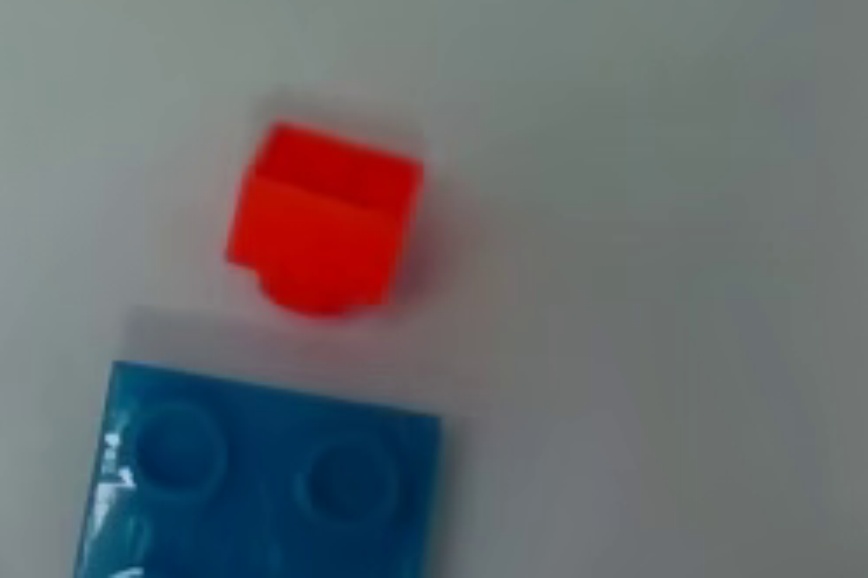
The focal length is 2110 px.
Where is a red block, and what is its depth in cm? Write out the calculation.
Pixel: (327, 201)
Opposite edges: (296, 308), (346, 141)
Size in the image = sqrt((346 - 296)^2 + (308 - 141)^2) = 174 px
Physical size: about 1.7 cm
Depth = focal length * physical size / size in the image = 2110 * 1.7 / 174 = 20.6 cm
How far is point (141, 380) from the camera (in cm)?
19.7
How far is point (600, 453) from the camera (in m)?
0.199
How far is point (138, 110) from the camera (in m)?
0.211
